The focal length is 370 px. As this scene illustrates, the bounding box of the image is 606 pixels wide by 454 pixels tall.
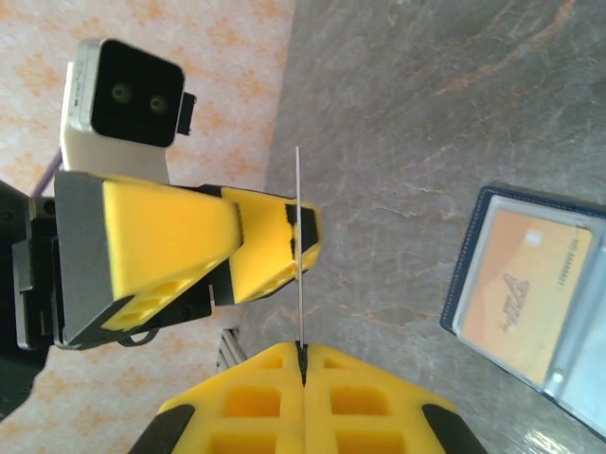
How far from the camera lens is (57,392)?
2.021 ft

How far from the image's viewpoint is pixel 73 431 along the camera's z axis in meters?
0.64

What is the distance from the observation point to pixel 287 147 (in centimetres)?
55.8

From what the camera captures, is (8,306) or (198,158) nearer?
(8,306)

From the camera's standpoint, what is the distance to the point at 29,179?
547mm

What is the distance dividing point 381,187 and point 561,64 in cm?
16.7

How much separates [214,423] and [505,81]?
10.60 inches

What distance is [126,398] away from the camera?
0.67 metres

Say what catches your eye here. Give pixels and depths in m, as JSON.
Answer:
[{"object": "orange card", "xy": [525, 303], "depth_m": 0.206}]

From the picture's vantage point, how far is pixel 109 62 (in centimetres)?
15.7

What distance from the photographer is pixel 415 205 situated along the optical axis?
0.31 m

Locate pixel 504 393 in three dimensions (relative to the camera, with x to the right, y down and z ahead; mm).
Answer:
(119, 103, 221)

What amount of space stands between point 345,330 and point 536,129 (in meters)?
0.25

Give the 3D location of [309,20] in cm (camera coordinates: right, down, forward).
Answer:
(0.3, -30.0, 54.1)

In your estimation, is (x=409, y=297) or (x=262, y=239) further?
(x=409, y=297)

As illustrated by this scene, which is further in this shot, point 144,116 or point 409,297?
point 409,297

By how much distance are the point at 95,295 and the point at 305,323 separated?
0.36 meters

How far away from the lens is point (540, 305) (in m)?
0.20
